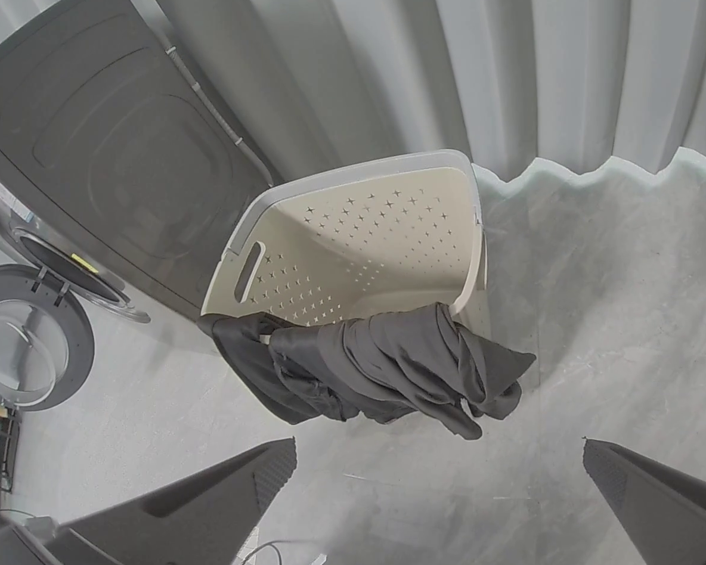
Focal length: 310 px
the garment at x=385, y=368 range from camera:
31.1 cm.
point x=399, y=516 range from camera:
48.8 cm.
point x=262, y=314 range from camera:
41.0 cm.
